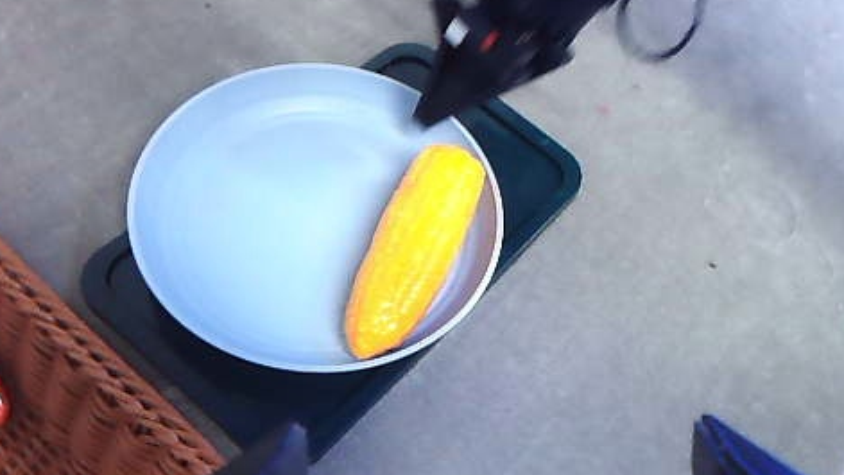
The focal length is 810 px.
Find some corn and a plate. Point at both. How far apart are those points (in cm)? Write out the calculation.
Corn: pixel (414, 246), depth ≈ 45.0 cm
Plate: pixel (264, 183), depth ≈ 49.3 cm
Difference across the image ≈ 10.3 cm
Depth difference = 49.3 − 45.0 = 4.3 cm
Total distance = √(difference across the image² + depth difference²) = √(10.3² + 4.3²) = 11.2 cm
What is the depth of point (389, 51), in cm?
56.9
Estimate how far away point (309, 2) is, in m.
0.585
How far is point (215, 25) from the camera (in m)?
0.558
